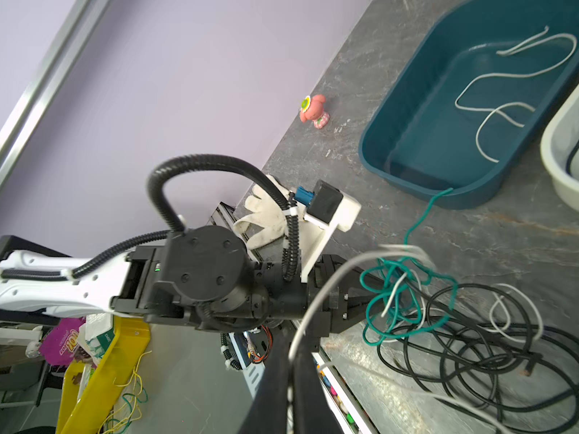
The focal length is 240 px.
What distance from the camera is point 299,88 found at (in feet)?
2.035

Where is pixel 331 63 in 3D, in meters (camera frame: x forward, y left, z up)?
(0.561, -0.100, 0.338)

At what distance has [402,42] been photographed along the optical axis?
1.439 feet

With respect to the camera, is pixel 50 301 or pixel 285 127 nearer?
pixel 50 301

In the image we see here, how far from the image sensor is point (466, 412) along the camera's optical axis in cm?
22.6

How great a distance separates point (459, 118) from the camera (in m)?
0.318

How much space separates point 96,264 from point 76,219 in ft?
1.116

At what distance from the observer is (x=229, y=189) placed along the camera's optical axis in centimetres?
65.3

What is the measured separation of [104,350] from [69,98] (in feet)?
1.664

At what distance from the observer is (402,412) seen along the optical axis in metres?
0.256

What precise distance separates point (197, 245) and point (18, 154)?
43.9 cm

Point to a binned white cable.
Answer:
(517, 75)

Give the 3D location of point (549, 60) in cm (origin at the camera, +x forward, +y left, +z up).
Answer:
(27.1, -29.7, 16.7)

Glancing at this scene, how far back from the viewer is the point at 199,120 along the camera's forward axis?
20.95 inches

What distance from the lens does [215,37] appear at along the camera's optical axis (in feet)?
1.570

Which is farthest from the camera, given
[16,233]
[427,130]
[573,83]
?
[16,233]

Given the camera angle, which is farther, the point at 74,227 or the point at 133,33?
the point at 74,227

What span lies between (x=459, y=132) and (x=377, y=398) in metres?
0.316
